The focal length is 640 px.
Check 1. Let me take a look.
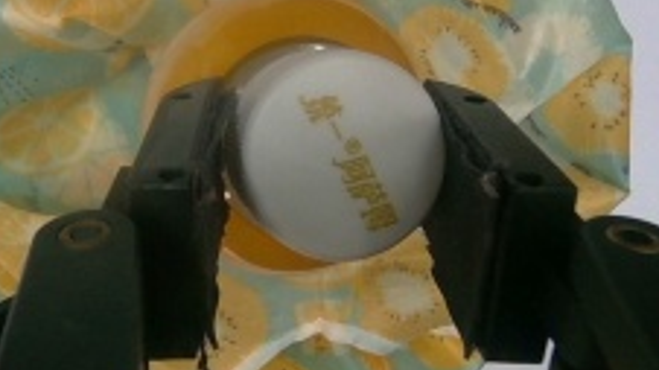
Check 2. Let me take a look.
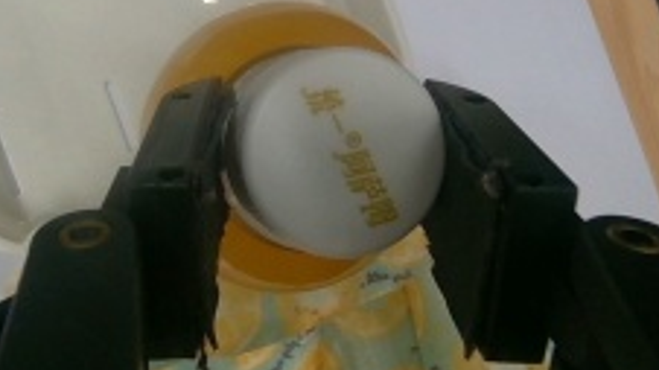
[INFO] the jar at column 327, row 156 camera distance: 3.5 inches.
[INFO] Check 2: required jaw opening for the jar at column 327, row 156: 1.2 inches.
